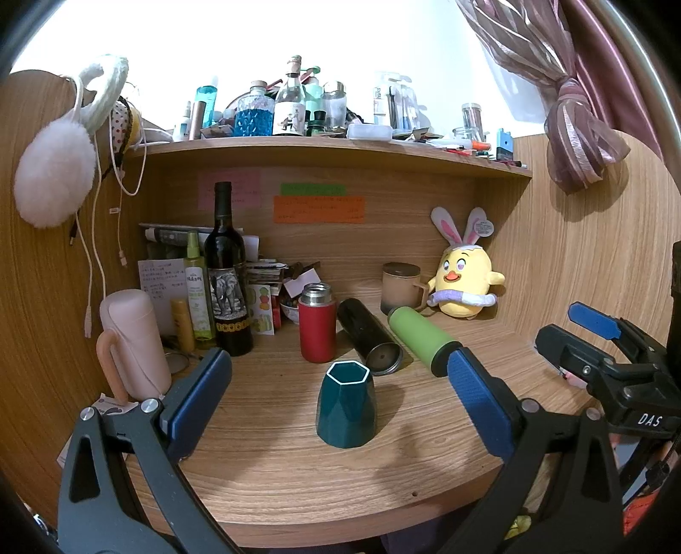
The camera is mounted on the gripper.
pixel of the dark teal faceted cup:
<346, 409>
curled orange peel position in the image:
curled orange peel not visible
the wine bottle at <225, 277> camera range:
38cm
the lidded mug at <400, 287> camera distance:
57cm
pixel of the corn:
not in this picture
